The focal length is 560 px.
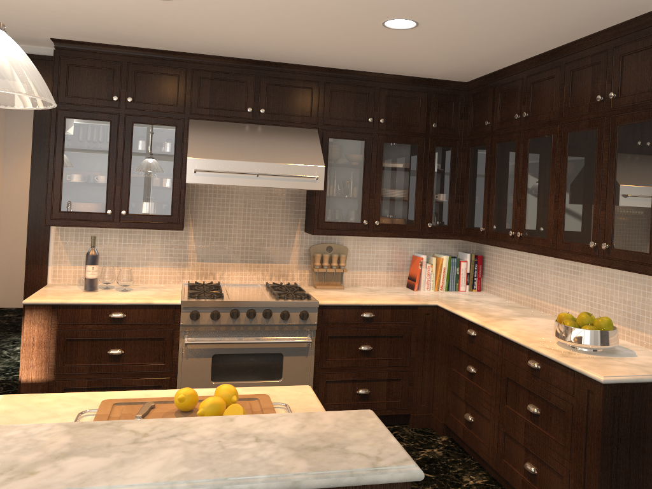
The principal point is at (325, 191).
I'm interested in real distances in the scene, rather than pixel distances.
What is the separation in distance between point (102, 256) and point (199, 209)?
0.77 metres

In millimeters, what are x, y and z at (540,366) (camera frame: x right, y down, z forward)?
(1107, 902, 2896)

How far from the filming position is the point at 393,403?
13.2ft

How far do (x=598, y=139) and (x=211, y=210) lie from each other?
106 inches

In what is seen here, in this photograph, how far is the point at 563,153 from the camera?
3.28 m

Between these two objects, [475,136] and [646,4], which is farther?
[475,136]

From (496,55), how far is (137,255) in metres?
2.89

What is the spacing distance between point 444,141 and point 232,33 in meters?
1.90

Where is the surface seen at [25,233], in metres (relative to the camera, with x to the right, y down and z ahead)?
(-3.86, 0.54, 7.22)

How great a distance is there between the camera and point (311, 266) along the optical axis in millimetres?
4490

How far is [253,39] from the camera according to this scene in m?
3.52

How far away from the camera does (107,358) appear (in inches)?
141

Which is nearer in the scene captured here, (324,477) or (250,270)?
(324,477)

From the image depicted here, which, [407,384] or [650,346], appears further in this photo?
[407,384]

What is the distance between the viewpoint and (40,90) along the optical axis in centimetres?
120

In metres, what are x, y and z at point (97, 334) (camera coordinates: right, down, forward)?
(-1.44, 0.90, 3.55)

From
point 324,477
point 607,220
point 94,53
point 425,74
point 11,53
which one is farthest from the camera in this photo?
point 425,74

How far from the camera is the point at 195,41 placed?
3.63m

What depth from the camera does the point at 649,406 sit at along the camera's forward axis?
2517 millimetres

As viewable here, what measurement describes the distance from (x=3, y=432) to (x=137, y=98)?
2.99 m

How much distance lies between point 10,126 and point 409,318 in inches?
230

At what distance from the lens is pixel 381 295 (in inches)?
165

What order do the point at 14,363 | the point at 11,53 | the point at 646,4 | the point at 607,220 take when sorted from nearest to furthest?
the point at 11,53
the point at 646,4
the point at 607,220
the point at 14,363
